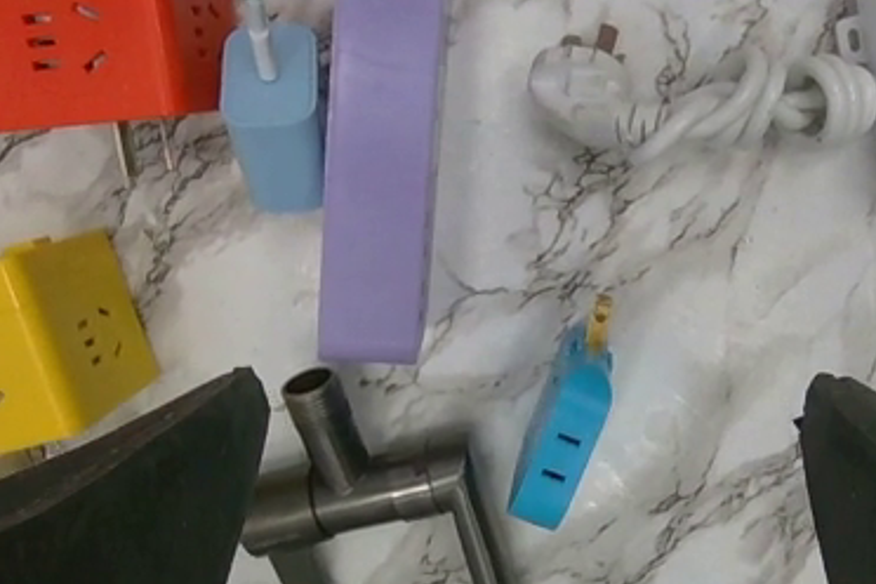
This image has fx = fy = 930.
Q1. how far forward along the approach axis is the small blue adapter at (573,410) relative to the finger tips
Use cm. Answer in JSON.
A1. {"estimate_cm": 7}

Q2. Are my fingertips within 10 cm of the yellow cube at (1,354)? Answer in JSON.
A2. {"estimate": false}

Q3. Sideways adjustment for the blue plug at (274,118) in cm? Answer in JSON. Count right as positive.
A3. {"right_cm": -8}

